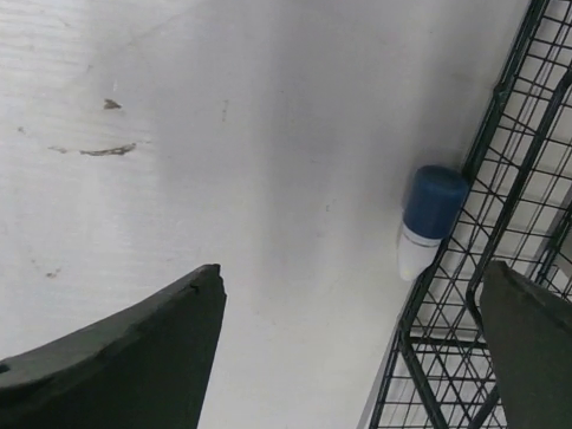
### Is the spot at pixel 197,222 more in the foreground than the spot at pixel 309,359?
Yes

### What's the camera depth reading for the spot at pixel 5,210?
Roughly 19.4 centimetres.

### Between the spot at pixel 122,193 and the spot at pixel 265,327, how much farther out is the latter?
My estimate is 3.9 centimetres.

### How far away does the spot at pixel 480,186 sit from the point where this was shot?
21.0 centimetres.

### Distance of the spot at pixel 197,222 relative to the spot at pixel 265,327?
~6.2 centimetres

